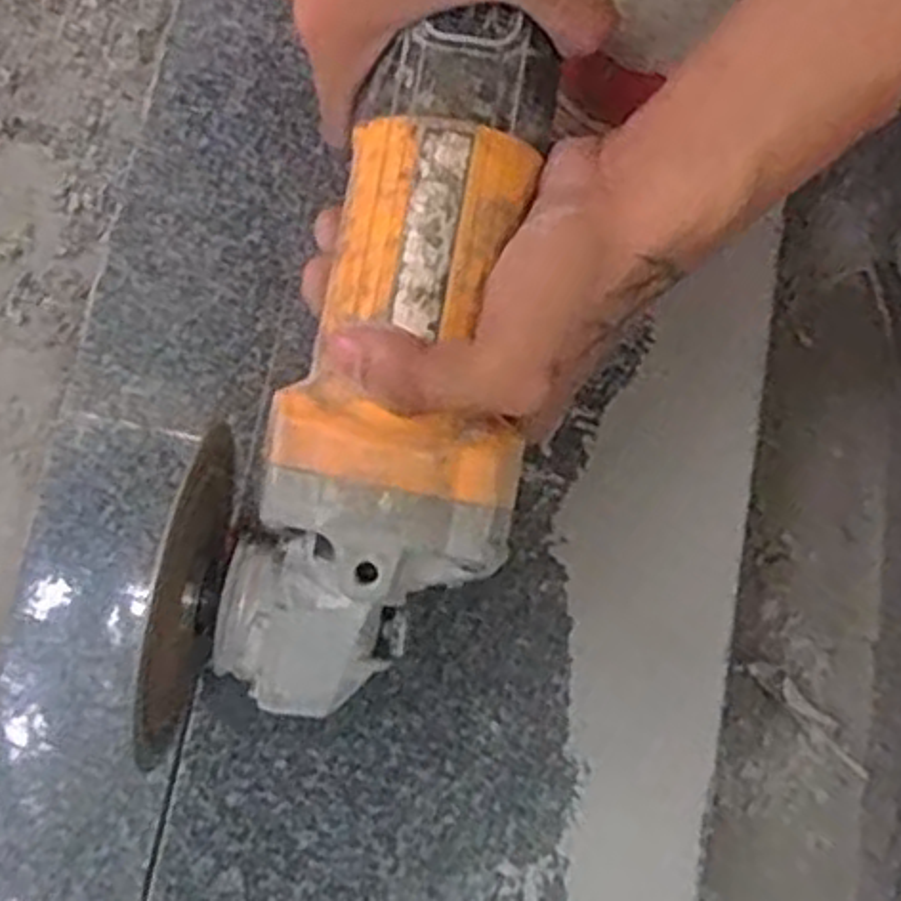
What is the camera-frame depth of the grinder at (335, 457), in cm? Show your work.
Edge pixels: (500, 2), (151, 767)
True size across the line of sight ≈ 25.5 cm
Size in the image = √((500 - 151)² + (767 - 2)²) = 841 px
Focal length ≈ 1080 px
Depth = focal length · true size / size in the image = 1080 · 25.5 / 841 = 32.7 cm
